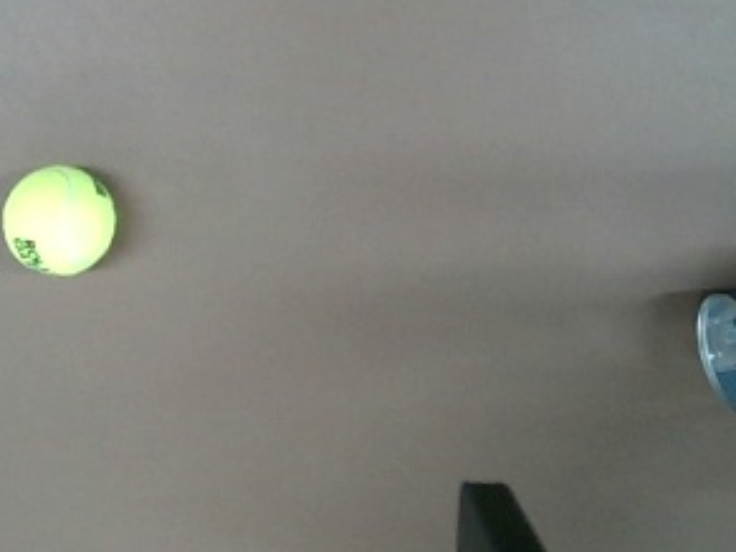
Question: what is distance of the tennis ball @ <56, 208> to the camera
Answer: approx. 23.0 inches

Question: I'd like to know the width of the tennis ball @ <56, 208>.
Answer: approx. 2.6 inches

